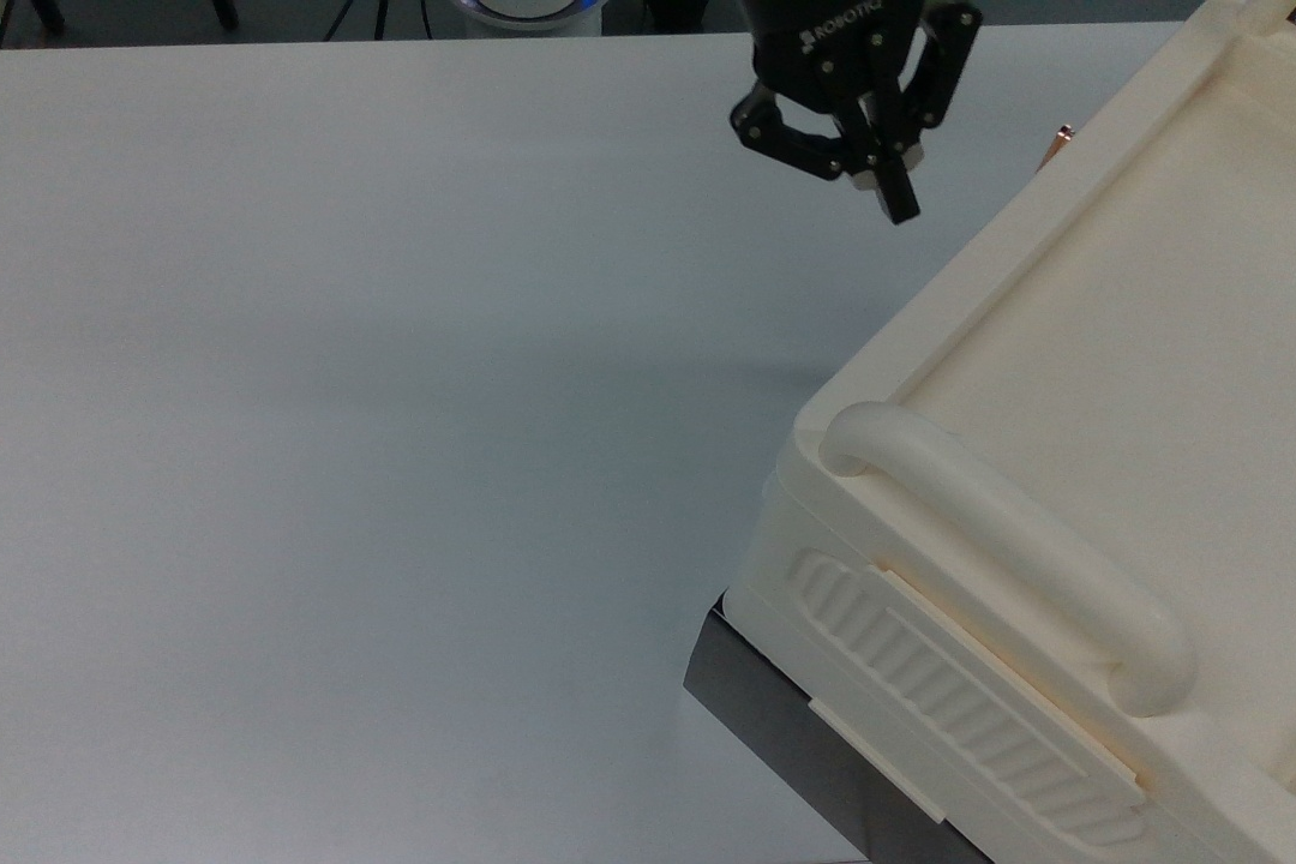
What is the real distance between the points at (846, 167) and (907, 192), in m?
0.036
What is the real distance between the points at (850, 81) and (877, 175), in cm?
5.4
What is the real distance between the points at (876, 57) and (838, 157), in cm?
5.4
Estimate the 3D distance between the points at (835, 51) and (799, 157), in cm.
5.3
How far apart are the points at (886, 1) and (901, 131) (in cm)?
6.5
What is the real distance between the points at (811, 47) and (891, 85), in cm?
4.3
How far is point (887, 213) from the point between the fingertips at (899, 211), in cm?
1.2
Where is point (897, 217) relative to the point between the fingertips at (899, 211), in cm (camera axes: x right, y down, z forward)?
-0.4, 0.5, -1.0
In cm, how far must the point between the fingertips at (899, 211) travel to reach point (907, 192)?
1.9
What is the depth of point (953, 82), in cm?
52.0
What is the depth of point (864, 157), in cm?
53.8
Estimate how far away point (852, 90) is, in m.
0.517
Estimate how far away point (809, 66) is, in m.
0.507
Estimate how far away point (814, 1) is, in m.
0.465
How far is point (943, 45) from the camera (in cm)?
51.2
